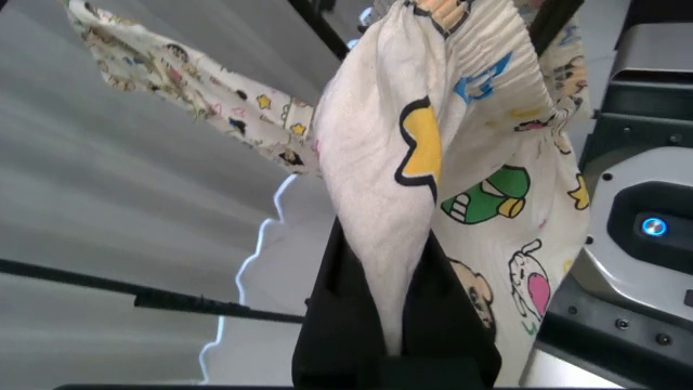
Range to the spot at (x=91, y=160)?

105.1 cm

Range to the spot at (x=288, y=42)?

146.0 cm

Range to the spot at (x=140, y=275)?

122.8 cm

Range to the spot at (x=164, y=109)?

115.4 cm

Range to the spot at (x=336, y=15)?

162.5 cm

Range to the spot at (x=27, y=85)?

90.5 cm

